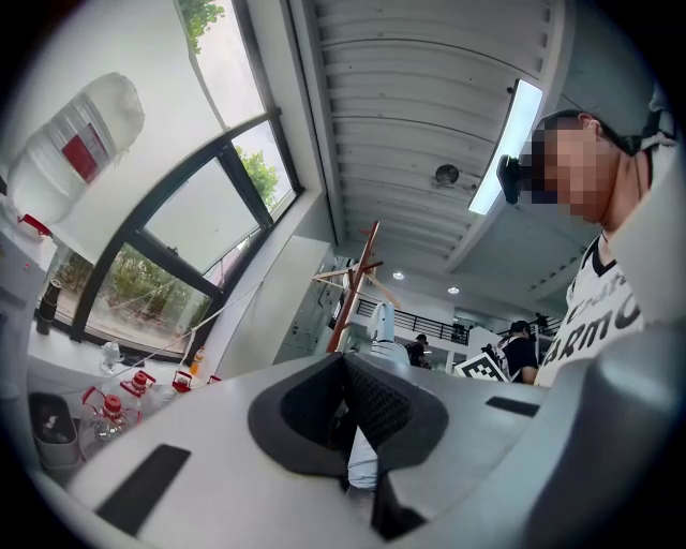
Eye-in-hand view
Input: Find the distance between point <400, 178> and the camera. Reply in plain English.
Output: Point <400, 178> sits about 1.67 metres away.
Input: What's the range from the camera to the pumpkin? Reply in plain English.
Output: I'd need a view that shows the pumpkin, and this one doesn't.
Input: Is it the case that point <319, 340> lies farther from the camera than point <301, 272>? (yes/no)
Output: Yes
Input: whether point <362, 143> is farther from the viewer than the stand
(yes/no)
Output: Yes
